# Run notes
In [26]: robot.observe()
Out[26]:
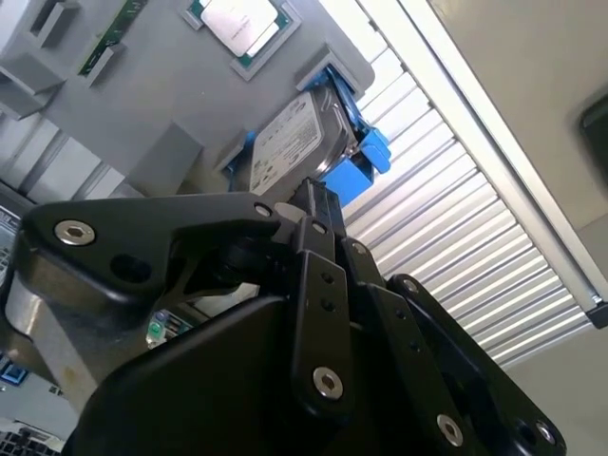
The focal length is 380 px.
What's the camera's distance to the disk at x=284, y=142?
The camera is separated from the disk at x=284, y=142 by 24.2cm.
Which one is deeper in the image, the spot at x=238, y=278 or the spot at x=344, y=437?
Between the spot at x=344, y=437 and the spot at x=238, y=278, the more distant from the lens is the spot at x=238, y=278.
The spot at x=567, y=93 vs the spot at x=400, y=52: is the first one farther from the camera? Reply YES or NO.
YES.
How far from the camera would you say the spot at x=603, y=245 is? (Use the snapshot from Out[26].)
Seen from the camera, the spot at x=603, y=245 lies at a depth of 116.4cm.
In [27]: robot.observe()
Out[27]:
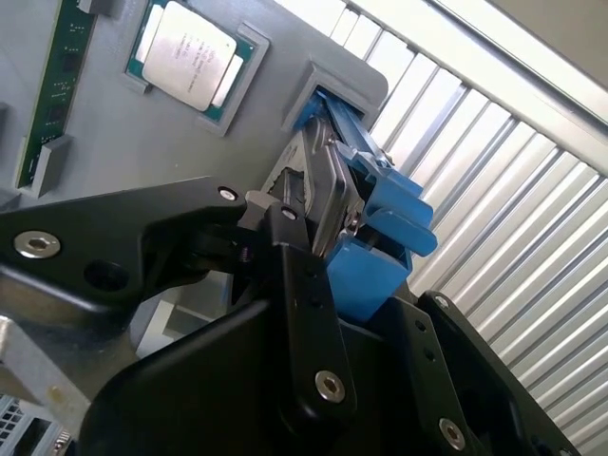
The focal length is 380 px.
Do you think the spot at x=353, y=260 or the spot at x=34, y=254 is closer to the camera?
Looking at the spot at x=353, y=260 and the spot at x=34, y=254, what sits nearer the lens is the spot at x=34, y=254.
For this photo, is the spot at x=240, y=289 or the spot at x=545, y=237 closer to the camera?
Between the spot at x=545, y=237 and the spot at x=240, y=289, the nearer to the camera turns out to be the spot at x=240, y=289.
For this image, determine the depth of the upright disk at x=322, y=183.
The camera is separated from the upright disk at x=322, y=183 by 13.2cm.
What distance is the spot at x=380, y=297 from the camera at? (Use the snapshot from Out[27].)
The spot at x=380, y=297 appears at a camera distance of 10.7cm.
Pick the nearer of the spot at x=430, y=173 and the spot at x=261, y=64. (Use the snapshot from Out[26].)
Of the spot at x=430, y=173 and the spot at x=261, y=64, the lower depth value goes to the spot at x=261, y=64.
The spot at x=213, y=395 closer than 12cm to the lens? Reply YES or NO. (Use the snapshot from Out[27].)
YES.
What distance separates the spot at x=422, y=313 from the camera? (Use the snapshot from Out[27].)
The scene depth at the spot at x=422, y=313 is 10.4cm.
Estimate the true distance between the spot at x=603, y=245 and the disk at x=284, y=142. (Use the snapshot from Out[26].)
The spot at x=603, y=245 and the disk at x=284, y=142 sit about 133.3cm from each other.
